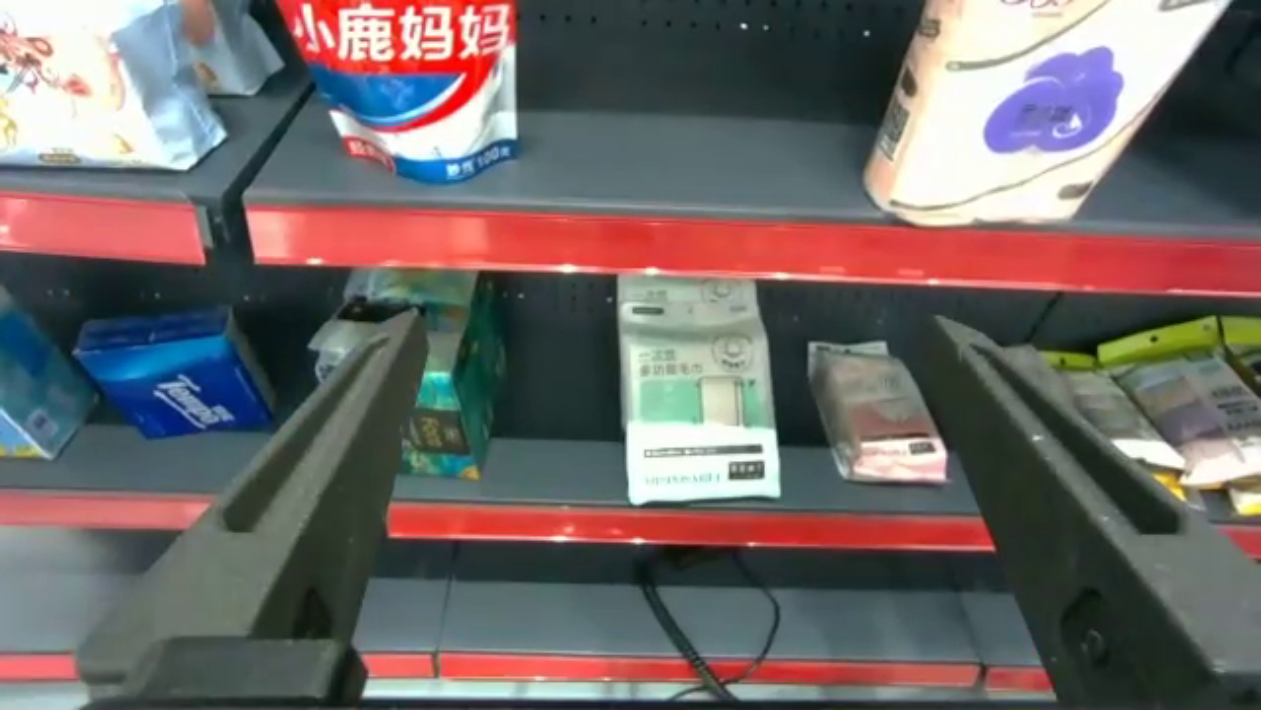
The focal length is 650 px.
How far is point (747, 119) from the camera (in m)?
0.525
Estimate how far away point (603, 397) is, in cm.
80.4
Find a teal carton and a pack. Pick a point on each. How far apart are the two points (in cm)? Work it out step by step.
Teal carton: at (46, 387), depth ≈ 70.6 cm
Pack: at (408, 58), depth ≈ 39.1 cm
Gap in the image plane ≈ 55.5 cm
Depth gap = 70.6 - 39.1 = 31.5 cm
Distance = √(gap in the image plane² + depth gap²) = √(55.5² + 31.5²) = 63.8 cm
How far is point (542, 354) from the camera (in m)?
0.838
